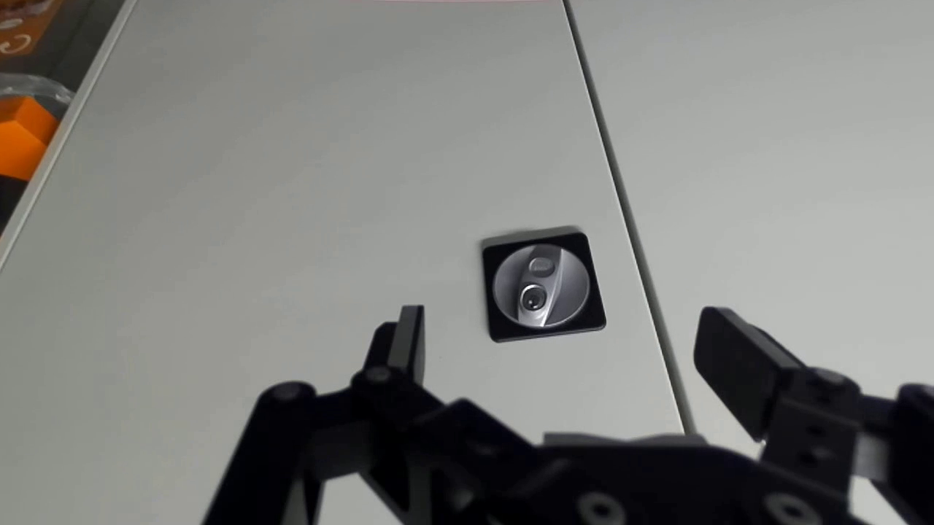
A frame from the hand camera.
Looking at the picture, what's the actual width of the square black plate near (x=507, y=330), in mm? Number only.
87
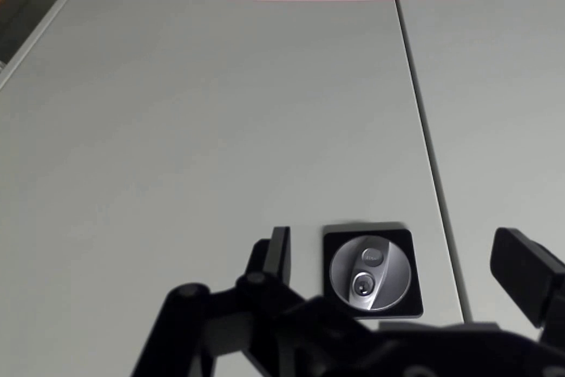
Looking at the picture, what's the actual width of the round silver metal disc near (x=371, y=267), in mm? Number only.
74
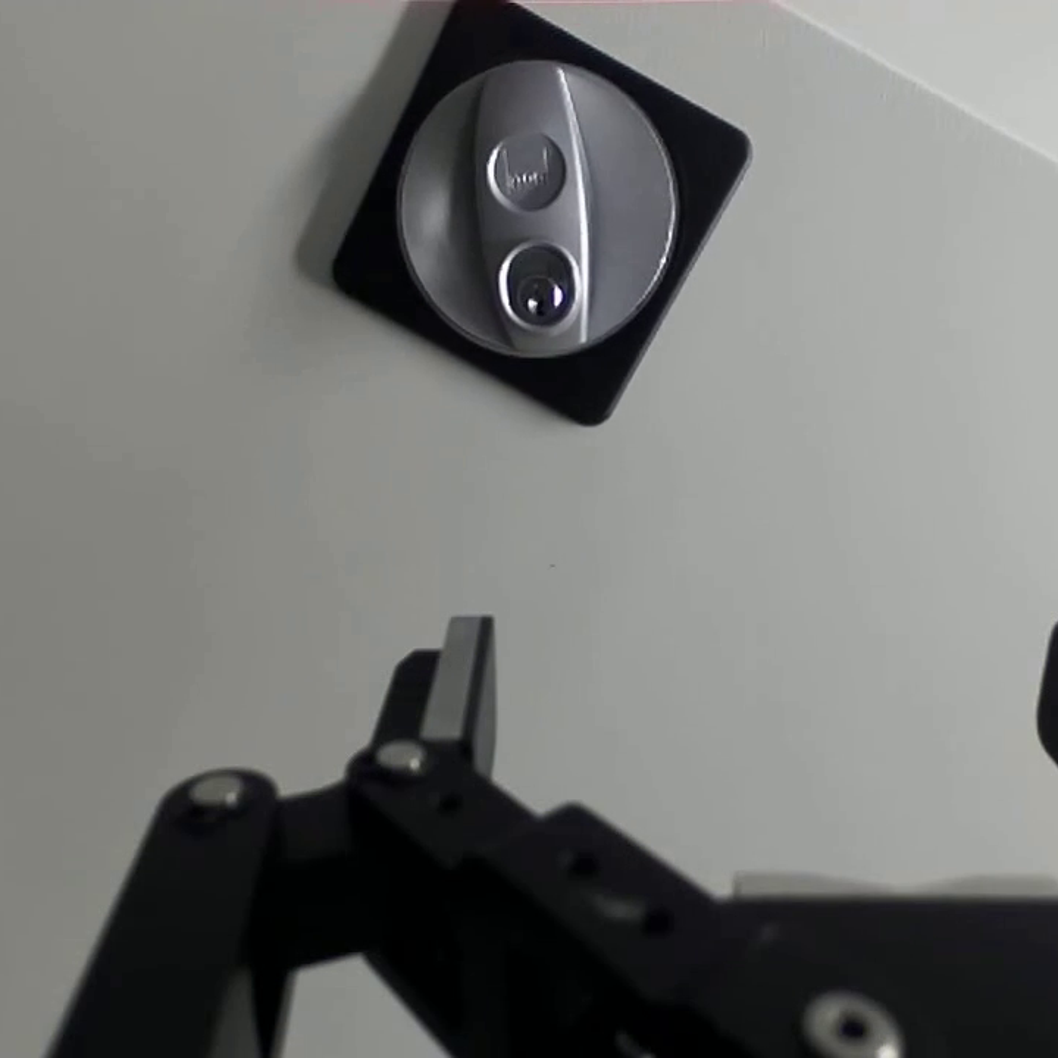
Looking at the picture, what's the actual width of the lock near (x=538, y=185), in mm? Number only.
81
